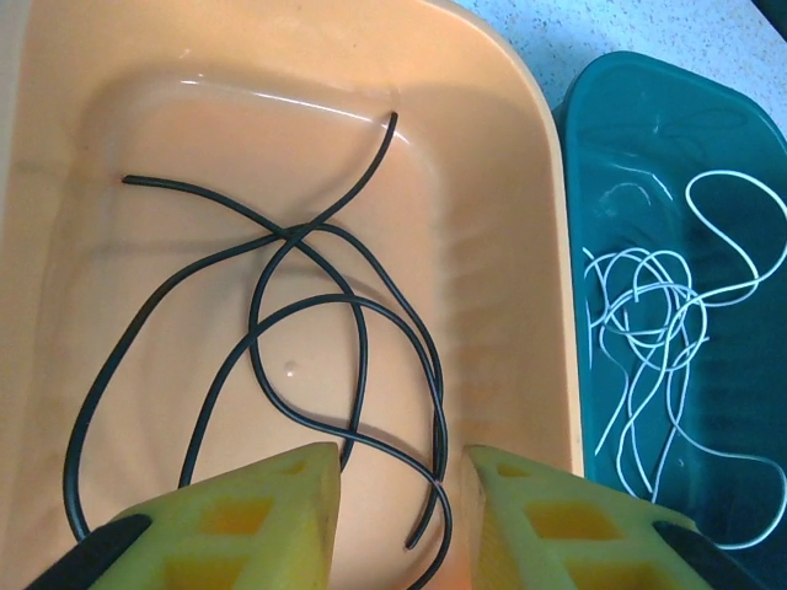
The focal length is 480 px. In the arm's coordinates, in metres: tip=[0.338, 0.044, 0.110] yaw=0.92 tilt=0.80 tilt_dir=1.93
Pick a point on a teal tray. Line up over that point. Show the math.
Teal tray: pixel (643, 123)
Spot straight below the gripper: (278, 428)
Offset right in the picture ≈ 0.171 m
Offset up in the picture ≈ 0.147 m
Picture right, in the arm's axes = (cos(yaw), sin(yaw)) = (cos(0.92), sin(0.92)) = (0.606, 0.796)
Picture up, in the arm's axes = (-sin(yaw), cos(yaw)) = (-0.796, 0.606)
Move = offset right × picture right + offset up × picture up = 0.171 × (0.606, 0.796) + 0.147 × (-0.796, 0.606) = (-0.013, 0.225) m
Goal = tip + move = (0.338, 0.044) + (-0.013, 0.225) = (0.325, 0.269) m
Length of the move = √((-0.013)² + 0.225²) = 0.225 m
Lined up already (within 0.02 m)? 0.225 ≥ 0.02, so no
